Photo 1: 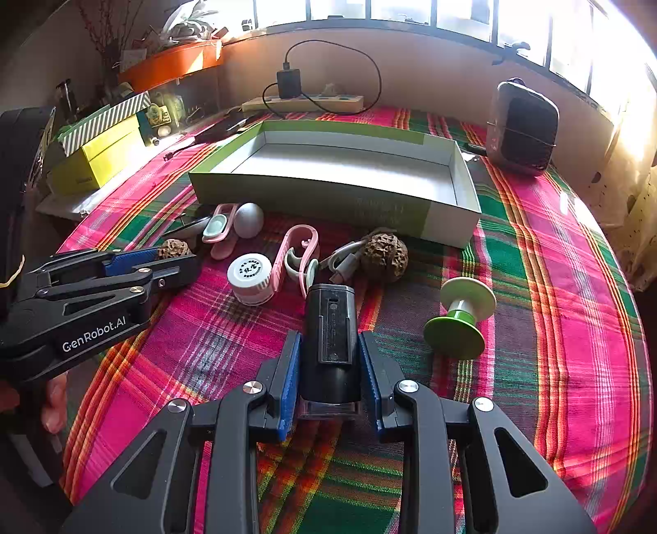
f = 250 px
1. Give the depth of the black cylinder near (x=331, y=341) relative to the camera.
11 cm.
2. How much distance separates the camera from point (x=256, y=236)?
18 cm.
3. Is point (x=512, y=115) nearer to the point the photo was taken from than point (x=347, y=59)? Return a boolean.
True
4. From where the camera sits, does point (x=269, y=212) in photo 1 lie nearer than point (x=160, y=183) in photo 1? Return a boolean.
True
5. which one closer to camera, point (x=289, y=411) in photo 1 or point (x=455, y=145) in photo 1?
Point (x=289, y=411) in photo 1.
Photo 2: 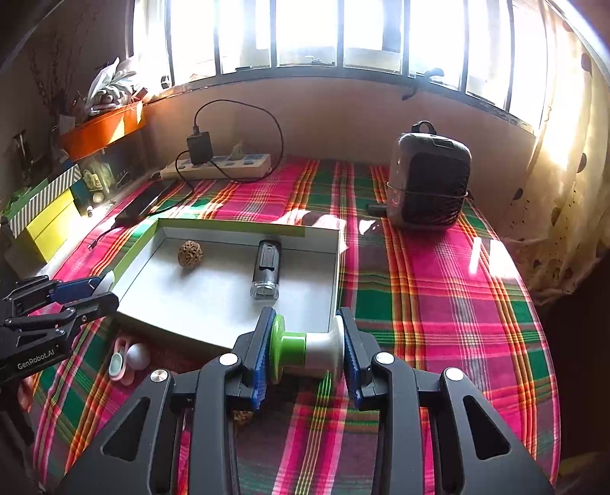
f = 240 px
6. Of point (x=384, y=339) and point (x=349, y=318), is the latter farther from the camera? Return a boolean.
False
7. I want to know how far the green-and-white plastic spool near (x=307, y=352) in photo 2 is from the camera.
9 cm.
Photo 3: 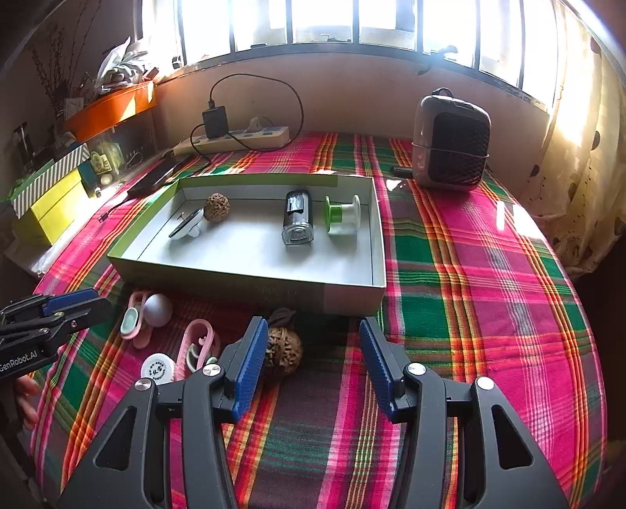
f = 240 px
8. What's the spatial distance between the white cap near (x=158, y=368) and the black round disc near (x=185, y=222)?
14 cm.
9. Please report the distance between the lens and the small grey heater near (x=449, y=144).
24 cm.
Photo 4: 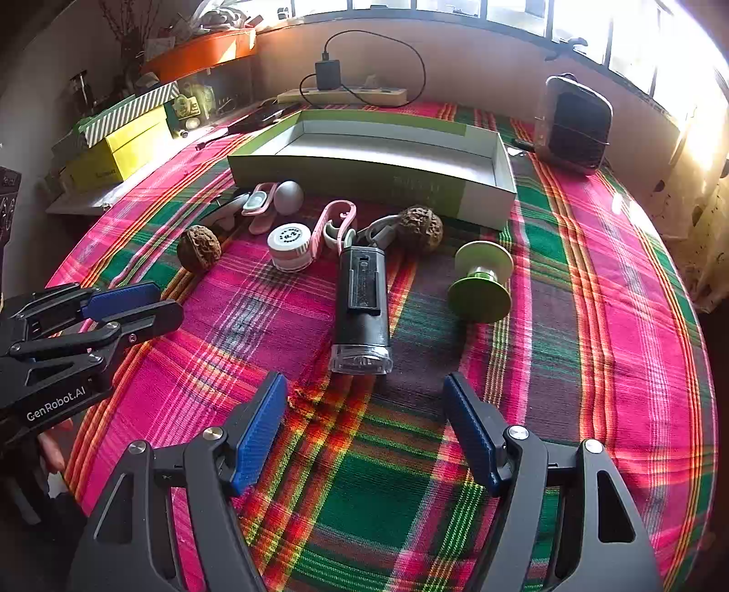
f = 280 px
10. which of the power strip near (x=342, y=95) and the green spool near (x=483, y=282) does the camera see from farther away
The power strip.
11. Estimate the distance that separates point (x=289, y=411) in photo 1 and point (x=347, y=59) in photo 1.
62 cm.
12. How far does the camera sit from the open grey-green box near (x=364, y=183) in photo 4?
19 cm.
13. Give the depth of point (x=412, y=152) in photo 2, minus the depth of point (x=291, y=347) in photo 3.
10 cm.
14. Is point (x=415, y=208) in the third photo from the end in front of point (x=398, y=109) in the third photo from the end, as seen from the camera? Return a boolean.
True
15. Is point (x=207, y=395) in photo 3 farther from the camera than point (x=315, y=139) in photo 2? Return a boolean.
False
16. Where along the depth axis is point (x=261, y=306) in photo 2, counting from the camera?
22 cm.
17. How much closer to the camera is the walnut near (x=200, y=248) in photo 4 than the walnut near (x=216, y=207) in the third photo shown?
8 cm.
